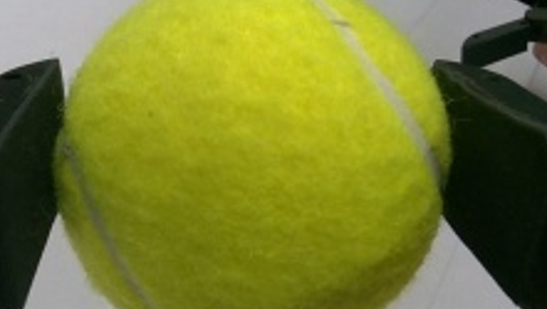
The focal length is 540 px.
1. Distance of the ball located at (248, 154) from the lens? Tell me briefly.
0.074 m or so.
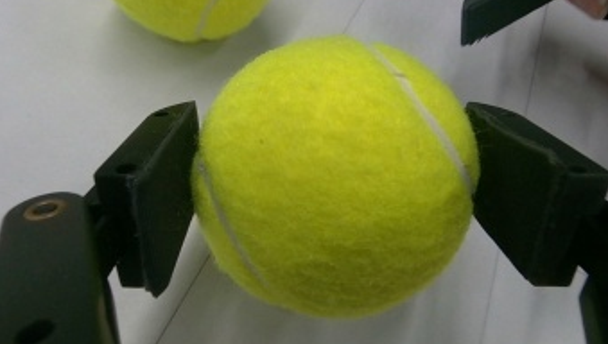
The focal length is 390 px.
2. Distance of the ball located at (332, 174) from the lens? Tell me briefly.
0.073 m or so.
